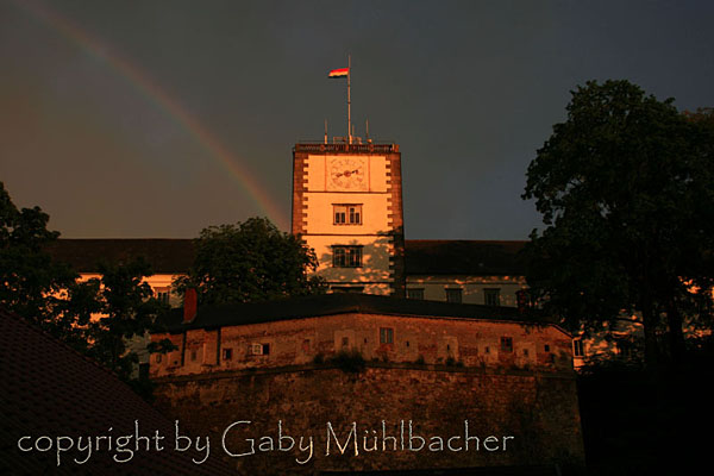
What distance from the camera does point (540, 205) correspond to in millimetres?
36844

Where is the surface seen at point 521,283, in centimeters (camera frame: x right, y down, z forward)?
(1162, 323, 5300)

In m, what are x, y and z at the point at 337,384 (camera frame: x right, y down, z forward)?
(-0.83, 6.21, 31.77)

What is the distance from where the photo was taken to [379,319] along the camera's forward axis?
108 ft

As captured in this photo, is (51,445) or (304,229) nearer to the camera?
(51,445)

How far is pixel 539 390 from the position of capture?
113ft

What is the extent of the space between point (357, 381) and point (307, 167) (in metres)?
23.1

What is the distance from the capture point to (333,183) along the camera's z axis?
169ft

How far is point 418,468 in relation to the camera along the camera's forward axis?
30938 millimetres

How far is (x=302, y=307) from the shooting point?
111 feet

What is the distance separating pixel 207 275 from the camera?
153ft

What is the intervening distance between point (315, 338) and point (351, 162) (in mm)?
21821

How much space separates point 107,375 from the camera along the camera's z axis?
17.4 meters

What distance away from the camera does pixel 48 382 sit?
46.9ft

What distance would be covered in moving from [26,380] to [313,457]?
18.7 metres

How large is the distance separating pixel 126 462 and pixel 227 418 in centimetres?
2048

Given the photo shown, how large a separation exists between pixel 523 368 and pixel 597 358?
51.5 feet

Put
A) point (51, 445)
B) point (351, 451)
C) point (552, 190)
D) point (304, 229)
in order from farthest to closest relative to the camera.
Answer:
point (304, 229)
point (552, 190)
point (351, 451)
point (51, 445)

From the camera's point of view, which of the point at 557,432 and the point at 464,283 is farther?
the point at 464,283

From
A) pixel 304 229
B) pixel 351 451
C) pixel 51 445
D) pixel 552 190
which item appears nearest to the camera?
pixel 51 445

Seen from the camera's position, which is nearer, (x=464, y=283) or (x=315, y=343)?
(x=315, y=343)

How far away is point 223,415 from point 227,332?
3769mm

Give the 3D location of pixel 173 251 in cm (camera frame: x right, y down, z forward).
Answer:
(-1375, 102, 5622)
